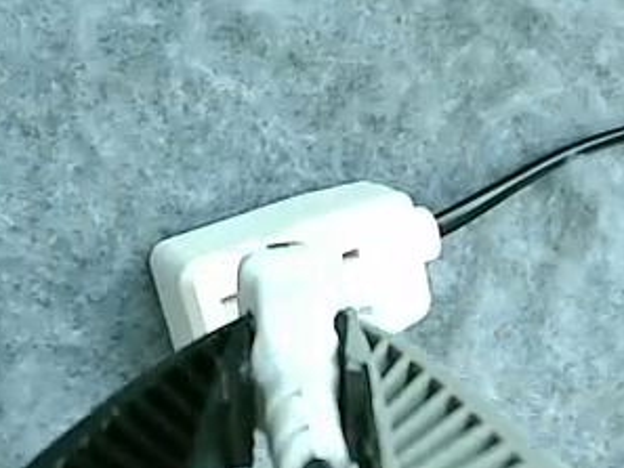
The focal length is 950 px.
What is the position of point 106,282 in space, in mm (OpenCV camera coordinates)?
(-38, 9, 177)

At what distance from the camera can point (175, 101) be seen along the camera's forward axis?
0.577 feet

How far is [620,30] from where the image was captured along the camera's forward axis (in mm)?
216

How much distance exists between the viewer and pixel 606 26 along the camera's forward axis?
21.4 cm

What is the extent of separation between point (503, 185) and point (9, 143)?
104mm

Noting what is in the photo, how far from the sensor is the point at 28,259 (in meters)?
0.170

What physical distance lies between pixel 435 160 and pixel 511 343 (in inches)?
1.93

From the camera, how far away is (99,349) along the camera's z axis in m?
0.179

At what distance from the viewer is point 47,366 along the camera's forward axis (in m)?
0.175

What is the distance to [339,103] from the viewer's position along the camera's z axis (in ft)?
0.624

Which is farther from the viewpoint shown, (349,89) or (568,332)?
(568,332)

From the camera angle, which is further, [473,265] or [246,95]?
[473,265]

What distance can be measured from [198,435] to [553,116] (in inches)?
5.32

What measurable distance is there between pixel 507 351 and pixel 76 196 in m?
0.106

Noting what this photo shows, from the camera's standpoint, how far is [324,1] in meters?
0.184

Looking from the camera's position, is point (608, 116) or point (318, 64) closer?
point (318, 64)

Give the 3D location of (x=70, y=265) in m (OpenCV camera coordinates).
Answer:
(-0.044, 0.006, 0.174)
